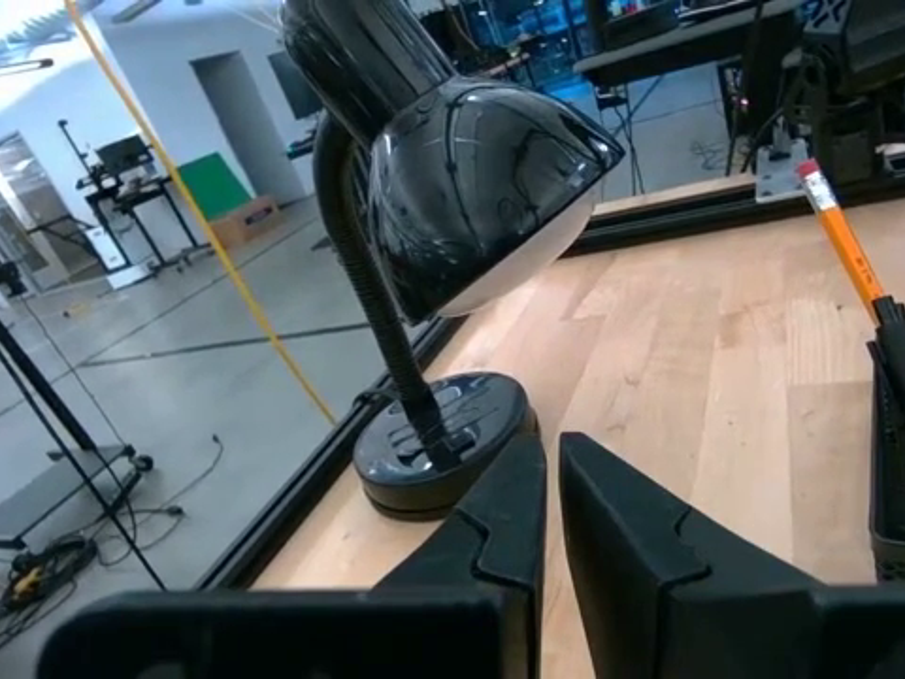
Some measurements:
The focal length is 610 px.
Distance from the end of the fingers to the black desk lamp at (445, 198), please. -> Approximately 17.6 cm
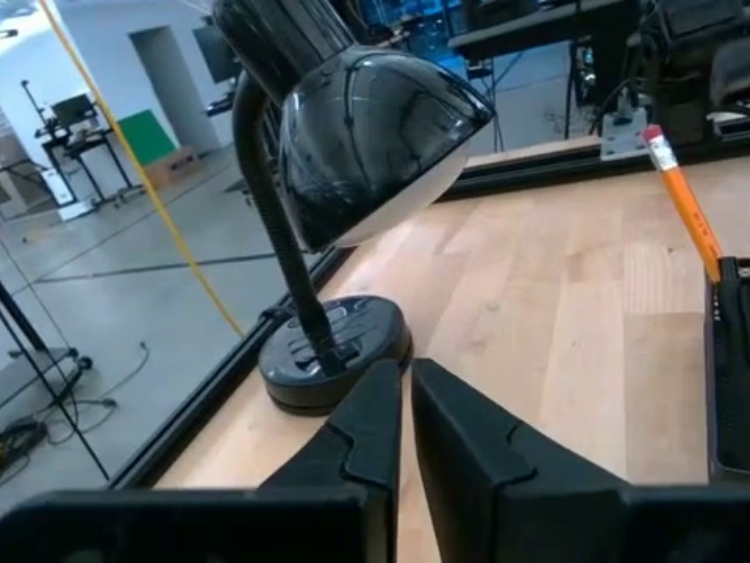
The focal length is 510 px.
Distance from the end of the fingers to the black desk lamp at (349, 141), please. -> Approximately 17.7 cm
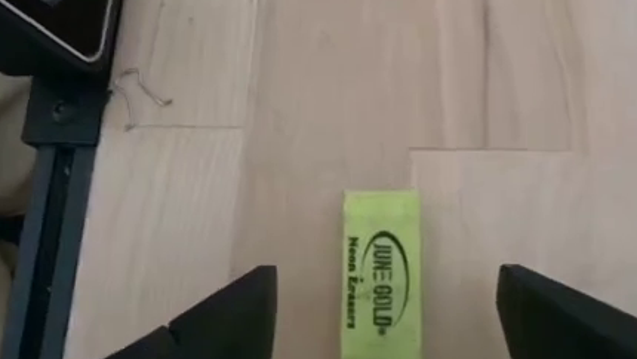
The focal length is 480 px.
Distance from the end of the fingers to the black frame rail at (49, 229), please. -> Approximately 9.8 cm
